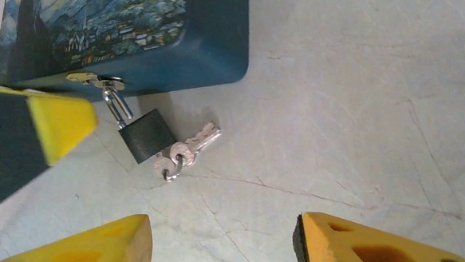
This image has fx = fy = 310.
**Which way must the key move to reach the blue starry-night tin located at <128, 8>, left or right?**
Left.

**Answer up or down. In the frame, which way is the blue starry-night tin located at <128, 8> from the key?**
Up.

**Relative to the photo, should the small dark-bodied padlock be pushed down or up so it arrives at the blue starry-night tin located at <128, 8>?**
Up.

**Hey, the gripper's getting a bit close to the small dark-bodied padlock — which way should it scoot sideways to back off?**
Right.

